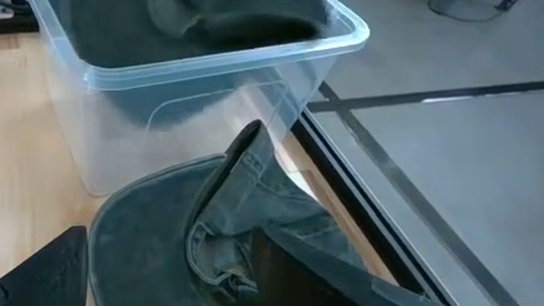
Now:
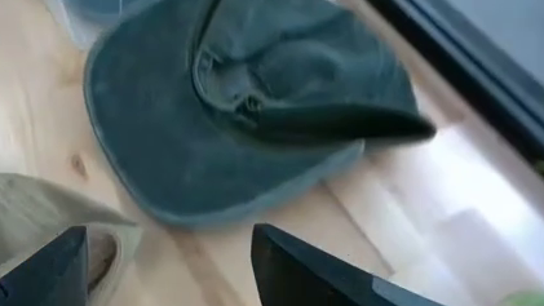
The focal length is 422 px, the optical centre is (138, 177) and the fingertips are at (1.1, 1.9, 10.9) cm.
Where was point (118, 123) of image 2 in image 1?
[113, 274]
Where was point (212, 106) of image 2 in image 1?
[199, 276]
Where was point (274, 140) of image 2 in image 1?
out of view
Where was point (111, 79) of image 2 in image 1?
[116, 232]
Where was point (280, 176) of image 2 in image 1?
out of view
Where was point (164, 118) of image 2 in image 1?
[155, 277]
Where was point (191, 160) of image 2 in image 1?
out of view
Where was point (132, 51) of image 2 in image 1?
[139, 212]
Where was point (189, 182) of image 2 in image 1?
out of view
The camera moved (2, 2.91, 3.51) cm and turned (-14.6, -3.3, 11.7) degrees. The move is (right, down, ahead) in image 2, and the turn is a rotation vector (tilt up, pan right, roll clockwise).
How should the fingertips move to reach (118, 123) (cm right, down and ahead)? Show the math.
Same point in image 1: (113, 274)
Lens distortion: small
With the camera's turn undone = (113, 274) rotated by (14.6, 3.3, -11.7) degrees = (146, 166)
Disparity in y = 166 − 123 = 43 px
Pixels from centre = 166 − 177 = -11 px
Depth = (focal length × move down − pixels from centre × move ahead) ÷ disparity = (422 × 2.91 − (-11) × 3.51) ÷ 43 = (1228.02 − (-38.61)) ÷ 43 = 1266.63 ÷ 43 = 29.5 cm
Right of the camera = (x − centre x) × depth ÷ focal length = (118 − 138) × 29.5 ÷ 422 = -1.4 cm
Down from the camera = (y − centre y) × depth ÷ focal length = (123 − 177) × 29.5 ÷ 422 = -3.8 cm
Offset = (right, down, depth) − fingertips = (-1.4, -3.8, 29.5) − (1.1, 1.9, 10.9) = (-2.5, -5.7, 18.6) cm
Between the fingers? no
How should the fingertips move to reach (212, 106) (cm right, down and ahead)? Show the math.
Same point in image 1: (199, 276)
Lens distortion: small
With the camera's turn undone = (199, 276) rotated by (14.6, 3.3, -11.7) degrees = (230, 151)
Disparity in y = 151 − 106 = 45 px
Pixels from centre = 151 − 177 = -26 px
Depth = (focal length × move down − pixels from centre × move ahead) ÷ disparity = (422 × 2.91 − (-26) × 3.51) ÷ 45 = (1228.02 − (-91.26)) ÷ 45 = 1319.28 ÷ 45 = 29.3 cm
Right of the camera = (x − centre x) × depth ÷ focal length = (212 − 138) × 29.3 ÷ 422 = 5.1 cm
Down from the camera = (y − centre y) × depth ÷ focal length = (106 − 177) × 29.3 ÷ 422 = -4.9 cm
Offset = (right, down, depth) − fingertips = (5.1, -4.9, 29.3) − (1.1, 1.9, 10.9) = (4.0, -6.8, 18.4) cm
Between the fingers? no
